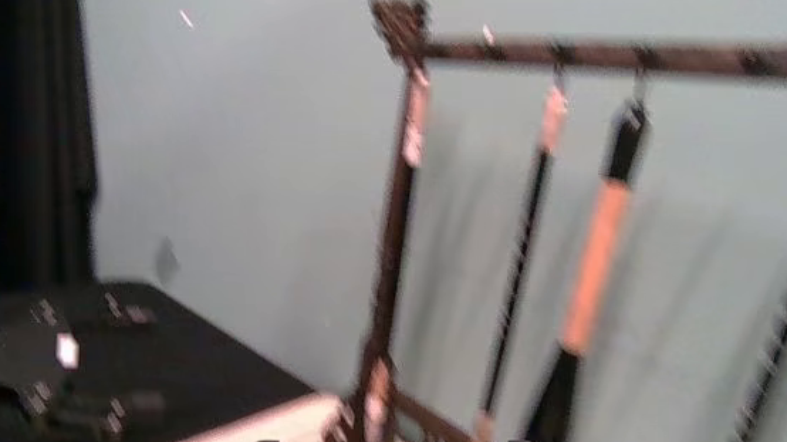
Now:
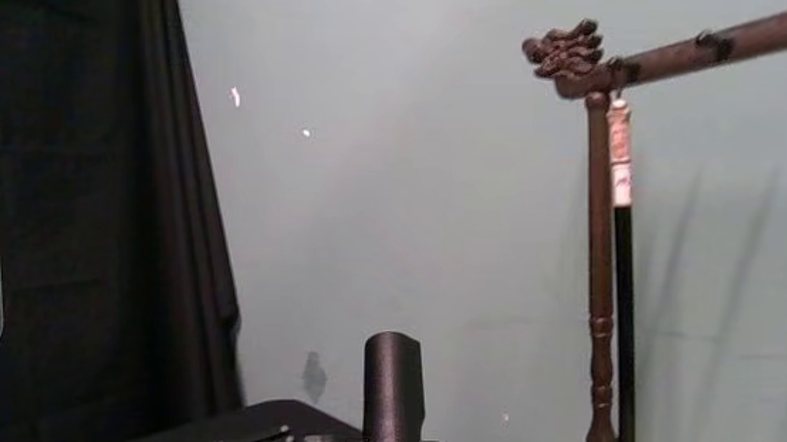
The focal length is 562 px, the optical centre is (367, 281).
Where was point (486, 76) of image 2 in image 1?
[355, 11]
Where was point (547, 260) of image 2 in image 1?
[377, 192]
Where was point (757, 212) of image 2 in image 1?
[529, 185]
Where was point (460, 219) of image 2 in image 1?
[314, 140]
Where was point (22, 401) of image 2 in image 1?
out of view
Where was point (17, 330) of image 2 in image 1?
out of view
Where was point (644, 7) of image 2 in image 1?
out of view
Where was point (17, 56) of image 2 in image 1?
out of view
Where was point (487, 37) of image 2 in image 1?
out of view
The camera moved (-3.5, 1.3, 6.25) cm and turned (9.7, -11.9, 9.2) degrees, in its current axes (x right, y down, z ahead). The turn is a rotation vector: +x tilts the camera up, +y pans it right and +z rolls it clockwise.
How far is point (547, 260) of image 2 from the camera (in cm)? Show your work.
Match in image 1: (377, 192)
Lens distortion: small
Corrected for the turn = (377, 192) rotated by (-9.7, 11.9, -9.2) degrees = (488, 277)
Shift in x = 488 − 547 = -59 px
Pixels from centre = 488 − 367 = 121 px
Depth = (focal length × move right − pixels from centre × move ahead) ÷ shift = (562 × (-3.5) − 121 × 6.25) ÷ (-59) = (-1967 − 756.25) ÷ (-59) = -2723.25 ÷ (-59) = 46.2 cm
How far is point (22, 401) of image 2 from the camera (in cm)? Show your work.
Match in image 1: out of view, so can't triangulate
Depth by eye ≈ 75.9 cm
